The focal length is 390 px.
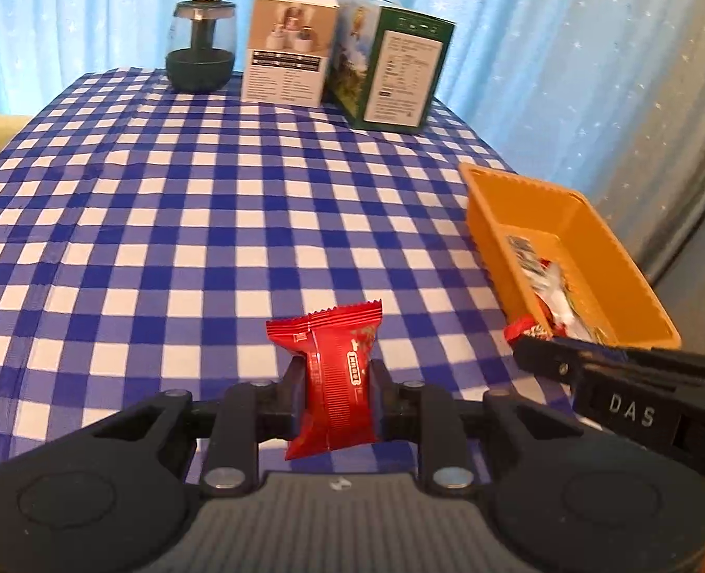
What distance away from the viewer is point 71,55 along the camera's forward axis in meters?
0.714

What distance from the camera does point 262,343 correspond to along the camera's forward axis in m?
0.288

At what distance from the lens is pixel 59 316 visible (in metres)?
0.247

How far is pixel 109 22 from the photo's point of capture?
0.680 meters

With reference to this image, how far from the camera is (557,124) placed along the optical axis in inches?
33.52

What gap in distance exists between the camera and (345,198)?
44.1 cm

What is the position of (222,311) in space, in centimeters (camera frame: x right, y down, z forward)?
(-10.3, 2.0, 29.7)

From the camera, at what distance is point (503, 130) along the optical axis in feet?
2.981

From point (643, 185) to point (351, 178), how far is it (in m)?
1.068

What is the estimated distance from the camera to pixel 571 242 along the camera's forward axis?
0.473 m

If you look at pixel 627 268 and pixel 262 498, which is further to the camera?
pixel 627 268

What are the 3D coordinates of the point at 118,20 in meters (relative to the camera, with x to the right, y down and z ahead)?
(-0.591, -0.674, 0.680)

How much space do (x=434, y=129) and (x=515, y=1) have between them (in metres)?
0.451

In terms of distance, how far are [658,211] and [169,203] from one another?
130.8 centimetres

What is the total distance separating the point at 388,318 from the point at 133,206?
11.00 inches

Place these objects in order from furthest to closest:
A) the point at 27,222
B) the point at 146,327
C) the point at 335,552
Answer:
the point at 27,222 > the point at 146,327 > the point at 335,552

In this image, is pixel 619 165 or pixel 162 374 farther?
pixel 619 165

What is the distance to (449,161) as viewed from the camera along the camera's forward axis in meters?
0.567

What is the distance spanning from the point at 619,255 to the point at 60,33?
1.315 m

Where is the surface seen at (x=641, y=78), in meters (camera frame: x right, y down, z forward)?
(0.813, -0.563, 0.738)

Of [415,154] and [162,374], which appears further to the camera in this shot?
[415,154]

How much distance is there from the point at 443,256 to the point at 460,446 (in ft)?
1.152

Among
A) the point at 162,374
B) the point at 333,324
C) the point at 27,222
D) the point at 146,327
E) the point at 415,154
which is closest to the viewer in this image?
the point at 333,324
